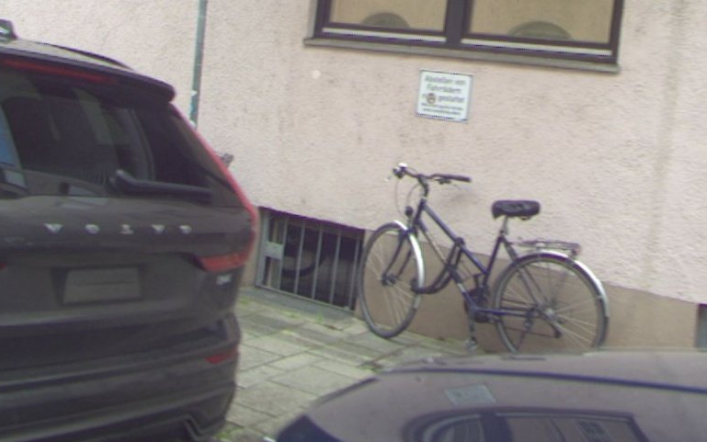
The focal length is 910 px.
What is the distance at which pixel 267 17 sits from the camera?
6.62 metres

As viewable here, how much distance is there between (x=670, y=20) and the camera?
495cm

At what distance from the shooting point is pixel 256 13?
6684mm

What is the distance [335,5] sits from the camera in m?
6.44

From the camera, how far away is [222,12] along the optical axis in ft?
22.5
